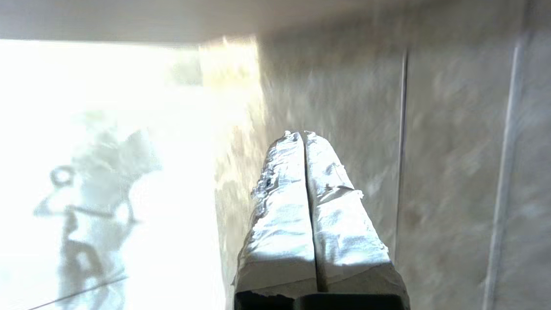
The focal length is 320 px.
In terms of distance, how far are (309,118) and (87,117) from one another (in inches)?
14.05

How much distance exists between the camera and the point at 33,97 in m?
0.45

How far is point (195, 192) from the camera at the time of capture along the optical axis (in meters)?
0.63

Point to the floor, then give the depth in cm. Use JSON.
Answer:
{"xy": [83, 132], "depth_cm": 49.6}

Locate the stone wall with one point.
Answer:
(450, 156)

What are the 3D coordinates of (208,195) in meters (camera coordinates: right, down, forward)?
(-0.140, 0.083, 0.653)

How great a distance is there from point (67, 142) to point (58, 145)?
0.01 m

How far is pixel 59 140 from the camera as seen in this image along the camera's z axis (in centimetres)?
47.6

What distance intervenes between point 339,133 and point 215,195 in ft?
1.25

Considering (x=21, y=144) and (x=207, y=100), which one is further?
(x=207, y=100)

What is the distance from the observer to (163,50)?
1.841 ft

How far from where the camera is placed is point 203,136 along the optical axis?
24.55 inches

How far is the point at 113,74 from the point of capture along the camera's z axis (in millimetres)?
515

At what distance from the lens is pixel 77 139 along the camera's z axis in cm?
49.1

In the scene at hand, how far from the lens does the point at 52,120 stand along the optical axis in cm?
46.8

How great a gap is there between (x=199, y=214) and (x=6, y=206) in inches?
12.16

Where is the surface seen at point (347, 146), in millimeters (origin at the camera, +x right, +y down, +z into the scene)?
(78, -9, 345)
